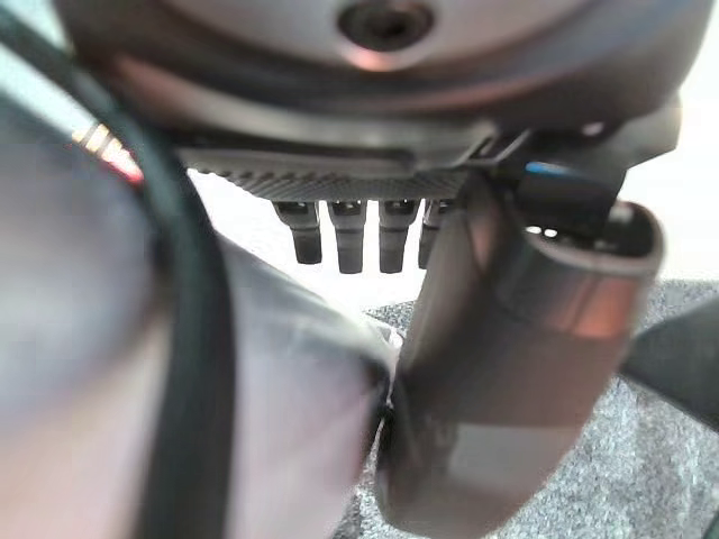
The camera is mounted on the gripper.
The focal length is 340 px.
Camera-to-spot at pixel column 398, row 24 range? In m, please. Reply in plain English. The image puts the spot at pixel column 398, row 24 at a depth of 0.05 metres.
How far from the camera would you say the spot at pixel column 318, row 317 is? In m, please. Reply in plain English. Seen from the camera, the spot at pixel column 318, row 317 lies at a depth of 0.08 metres.
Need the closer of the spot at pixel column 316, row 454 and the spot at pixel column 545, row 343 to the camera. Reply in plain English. Between the spot at pixel column 545, row 343 and the spot at pixel column 316, row 454, the nearer to the camera turns out to be the spot at pixel column 545, row 343.
